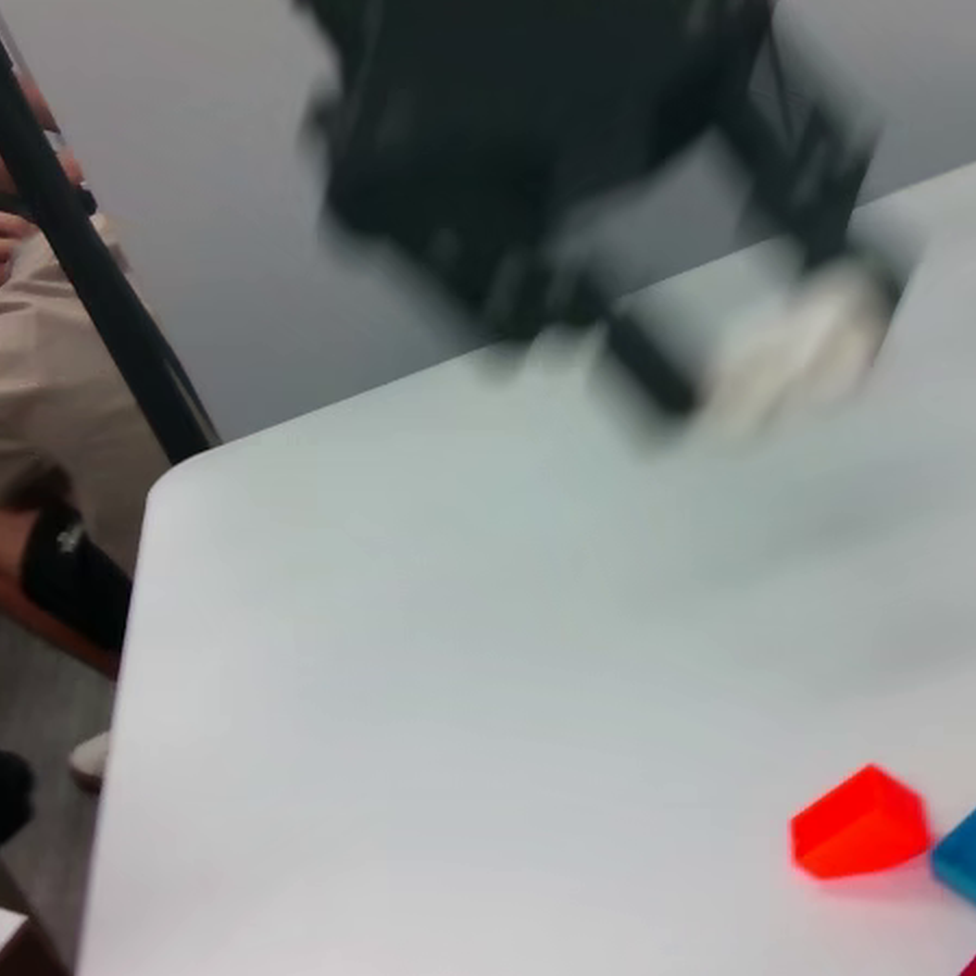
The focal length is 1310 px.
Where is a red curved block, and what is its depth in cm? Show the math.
Pixel: (866, 829)
Edges: (794, 860), (919, 797)
Apparent span = √((919 − 794)² + (860 − 797)²) = 140 px
True span ≈ 3.7 cm
Distance = focal length × true span / apparent span = 1310 × 3.7 / 140 = 34.6 cm
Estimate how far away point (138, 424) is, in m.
1.337
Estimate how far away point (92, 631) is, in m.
1.566
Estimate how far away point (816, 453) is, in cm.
52.5
